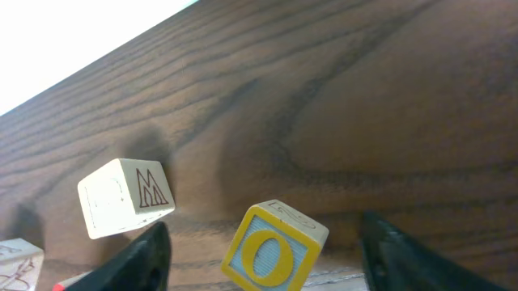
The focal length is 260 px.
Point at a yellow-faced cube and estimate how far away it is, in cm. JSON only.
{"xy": [279, 238], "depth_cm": 9.2}
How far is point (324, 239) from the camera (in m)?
0.112
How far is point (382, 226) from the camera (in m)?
0.079
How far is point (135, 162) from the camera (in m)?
0.134
